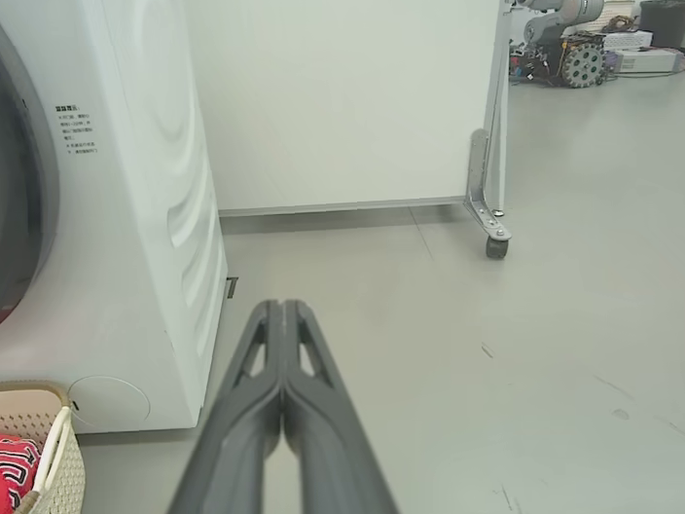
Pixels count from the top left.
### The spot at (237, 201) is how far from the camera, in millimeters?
Close to 1112 mm.

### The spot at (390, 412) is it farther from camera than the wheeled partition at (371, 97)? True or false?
false

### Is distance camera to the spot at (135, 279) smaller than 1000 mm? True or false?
true

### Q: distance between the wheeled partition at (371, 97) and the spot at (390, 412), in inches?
Looks like 25 in.

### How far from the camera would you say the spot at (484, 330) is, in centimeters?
Roughly 85 cm from the viewpoint.

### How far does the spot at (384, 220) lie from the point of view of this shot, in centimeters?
Close to 126 cm.

